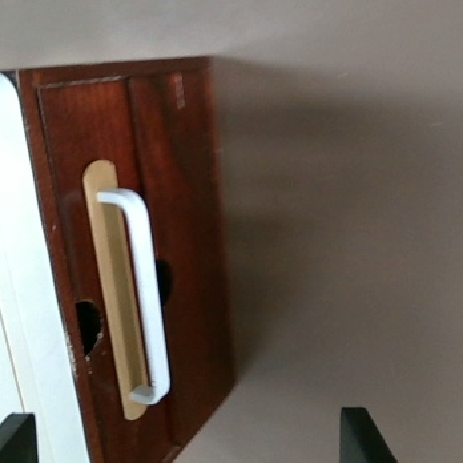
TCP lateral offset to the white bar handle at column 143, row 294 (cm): left by 4
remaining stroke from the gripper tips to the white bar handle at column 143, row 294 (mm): 196
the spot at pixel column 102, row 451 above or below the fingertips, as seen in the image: below
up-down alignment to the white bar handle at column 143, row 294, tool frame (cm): down by 3
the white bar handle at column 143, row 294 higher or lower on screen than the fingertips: higher
